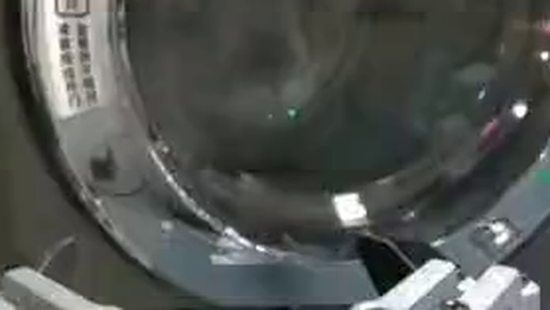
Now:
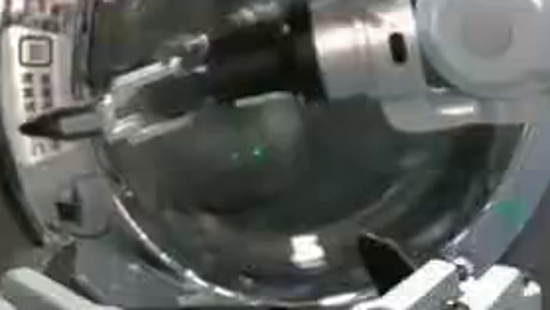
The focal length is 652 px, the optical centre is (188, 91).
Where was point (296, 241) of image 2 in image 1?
[338, 200]
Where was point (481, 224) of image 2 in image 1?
[521, 191]
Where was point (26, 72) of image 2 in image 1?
[62, 22]
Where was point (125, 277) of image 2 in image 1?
[159, 236]
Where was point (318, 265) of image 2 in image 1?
[360, 224]
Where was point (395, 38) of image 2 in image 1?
moved
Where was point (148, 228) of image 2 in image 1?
[186, 184]
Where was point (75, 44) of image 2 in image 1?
out of view
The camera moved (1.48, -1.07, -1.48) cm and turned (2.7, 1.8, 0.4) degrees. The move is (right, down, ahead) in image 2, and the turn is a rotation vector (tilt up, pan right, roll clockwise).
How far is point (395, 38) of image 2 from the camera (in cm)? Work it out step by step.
In image 1: it moved, so can't triangulate
Depth ≈ 37.7 cm
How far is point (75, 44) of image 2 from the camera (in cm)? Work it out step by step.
In image 1: out of view, so can't triangulate
Depth ≈ 49.7 cm
